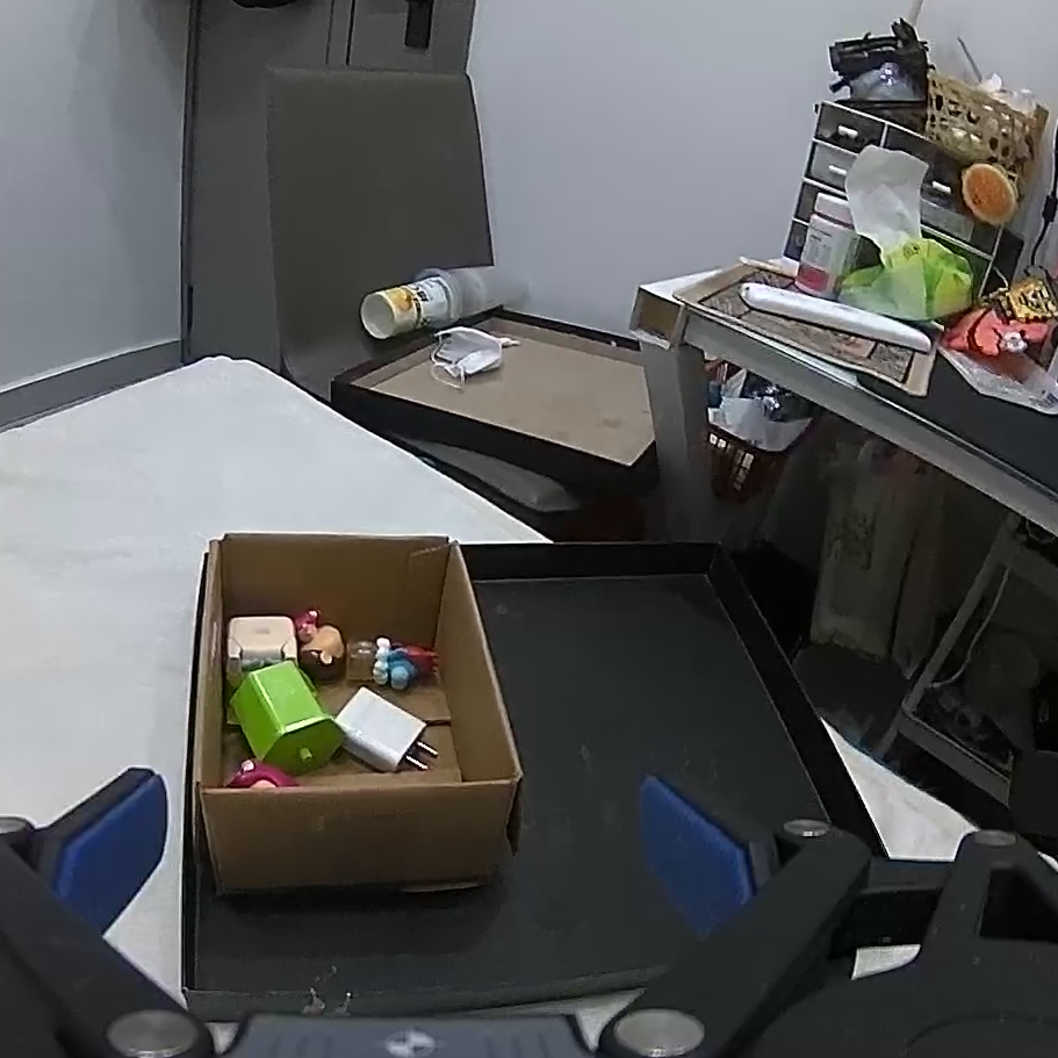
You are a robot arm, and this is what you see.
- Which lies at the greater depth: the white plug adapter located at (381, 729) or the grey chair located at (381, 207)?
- The grey chair
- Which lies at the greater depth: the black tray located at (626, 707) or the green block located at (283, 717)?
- The black tray
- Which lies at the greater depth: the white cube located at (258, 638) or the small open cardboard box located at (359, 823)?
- The white cube
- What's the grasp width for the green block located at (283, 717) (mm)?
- Approximately 49 mm
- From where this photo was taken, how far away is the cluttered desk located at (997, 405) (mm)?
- Approximately 563 mm
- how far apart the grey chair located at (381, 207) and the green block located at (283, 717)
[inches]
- Approximately 34.1 in
